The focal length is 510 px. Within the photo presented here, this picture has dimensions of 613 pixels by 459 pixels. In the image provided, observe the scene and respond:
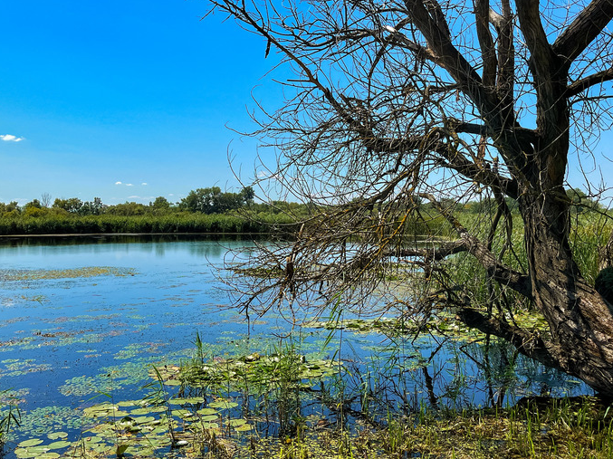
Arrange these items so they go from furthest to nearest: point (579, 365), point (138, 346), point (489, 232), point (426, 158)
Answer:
point (138, 346), point (489, 232), point (579, 365), point (426, 158)

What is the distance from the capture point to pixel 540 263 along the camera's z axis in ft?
13.1

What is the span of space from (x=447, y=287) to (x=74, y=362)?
464 cm

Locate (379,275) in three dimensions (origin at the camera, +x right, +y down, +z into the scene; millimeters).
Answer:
(506, 313, 3480)

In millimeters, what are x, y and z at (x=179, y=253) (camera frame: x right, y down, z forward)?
(-5402, 1016, 22026)

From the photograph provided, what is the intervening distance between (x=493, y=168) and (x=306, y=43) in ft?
5.23

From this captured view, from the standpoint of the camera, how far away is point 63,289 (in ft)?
40.8

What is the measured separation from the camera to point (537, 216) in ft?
12.0

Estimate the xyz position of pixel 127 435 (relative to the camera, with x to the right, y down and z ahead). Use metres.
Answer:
(-1.39, 1.59, 4.10)

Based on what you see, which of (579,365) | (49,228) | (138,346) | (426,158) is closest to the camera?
(426,158)

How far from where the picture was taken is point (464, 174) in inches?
141

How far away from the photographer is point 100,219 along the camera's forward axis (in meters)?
38.4

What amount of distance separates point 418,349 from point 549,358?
2.35 metres

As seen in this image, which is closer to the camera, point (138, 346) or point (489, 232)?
point (489, 232)

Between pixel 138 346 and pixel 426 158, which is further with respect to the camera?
pixel 138 346

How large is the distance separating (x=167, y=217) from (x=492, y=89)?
36.6 metres

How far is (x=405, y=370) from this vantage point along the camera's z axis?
5.53m

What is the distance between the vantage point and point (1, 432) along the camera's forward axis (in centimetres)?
406

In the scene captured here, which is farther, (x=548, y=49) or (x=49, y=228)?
(x=49, y=228)

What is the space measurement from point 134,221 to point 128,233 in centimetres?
102

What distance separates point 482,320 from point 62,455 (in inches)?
138

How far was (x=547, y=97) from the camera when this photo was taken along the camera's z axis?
366cm

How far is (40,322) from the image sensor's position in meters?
8.74
